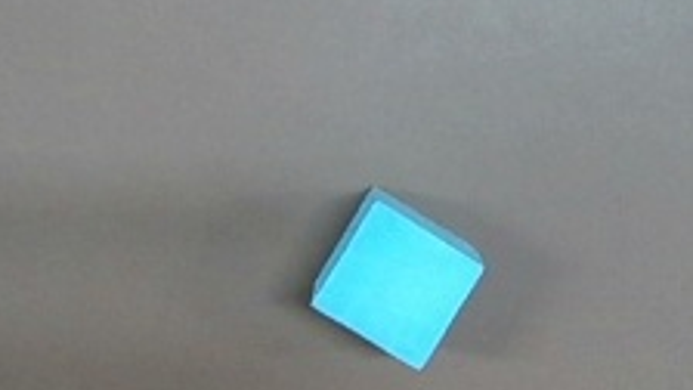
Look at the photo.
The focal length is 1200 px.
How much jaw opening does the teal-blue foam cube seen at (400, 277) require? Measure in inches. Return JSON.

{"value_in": 2.5}

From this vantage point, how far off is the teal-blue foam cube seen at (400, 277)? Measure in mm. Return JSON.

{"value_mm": 557}

